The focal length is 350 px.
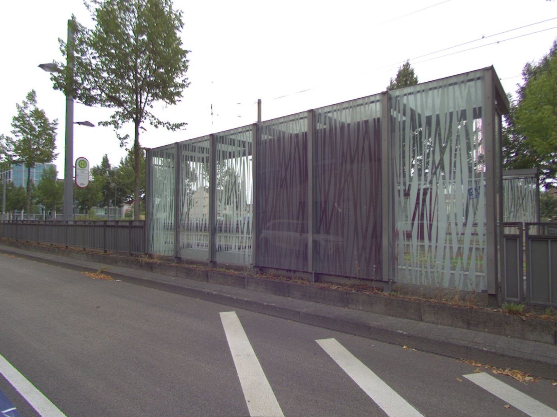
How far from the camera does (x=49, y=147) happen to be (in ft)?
49.7

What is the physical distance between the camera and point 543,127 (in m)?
13.3

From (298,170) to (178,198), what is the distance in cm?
323

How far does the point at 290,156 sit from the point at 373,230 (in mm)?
1871

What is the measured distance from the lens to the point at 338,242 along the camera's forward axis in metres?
5.36

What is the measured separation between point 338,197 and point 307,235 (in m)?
0.82

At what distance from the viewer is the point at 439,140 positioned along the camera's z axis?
441cm

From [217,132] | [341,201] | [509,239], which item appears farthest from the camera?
[217,132]

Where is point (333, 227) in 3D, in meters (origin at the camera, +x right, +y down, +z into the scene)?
(0.86, 0.29, 5.47)

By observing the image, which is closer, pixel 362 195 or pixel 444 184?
pixel 444 184

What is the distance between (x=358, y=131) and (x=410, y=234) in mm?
1651

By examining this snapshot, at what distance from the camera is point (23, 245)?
13.8 metres

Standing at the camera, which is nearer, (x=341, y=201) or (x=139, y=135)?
(x=341, y=201)

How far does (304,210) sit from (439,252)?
2.15 metres

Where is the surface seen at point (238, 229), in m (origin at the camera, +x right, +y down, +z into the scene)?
(-0.78, 0.39, 6.68)

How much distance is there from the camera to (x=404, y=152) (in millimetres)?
4743

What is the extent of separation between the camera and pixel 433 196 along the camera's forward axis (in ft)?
14.6

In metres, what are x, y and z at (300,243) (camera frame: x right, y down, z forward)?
(0.36, 0.57, 5.82)

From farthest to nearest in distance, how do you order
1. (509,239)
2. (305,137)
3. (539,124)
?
(539,124) → (305,137) → (509,239)

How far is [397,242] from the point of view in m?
4.76

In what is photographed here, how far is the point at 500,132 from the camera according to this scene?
408 cm

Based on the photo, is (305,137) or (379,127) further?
(305,137)

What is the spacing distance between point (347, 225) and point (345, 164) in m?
0.91
